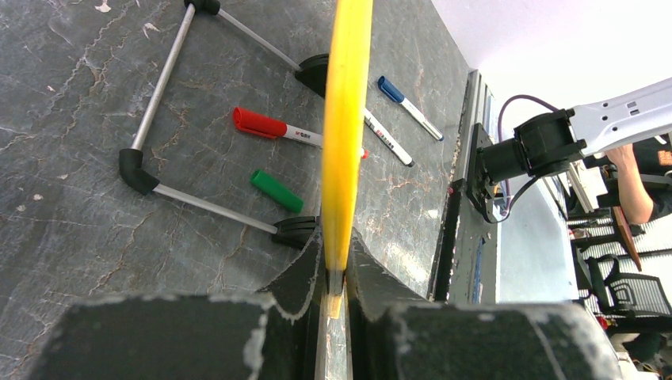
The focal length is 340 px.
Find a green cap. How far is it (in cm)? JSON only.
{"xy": [265, 182], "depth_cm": 23.7}
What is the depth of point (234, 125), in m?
0.240
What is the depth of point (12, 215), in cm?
14.3
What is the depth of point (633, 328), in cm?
335.9
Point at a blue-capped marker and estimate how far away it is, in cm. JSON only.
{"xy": [386, 86], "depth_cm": 40.9}
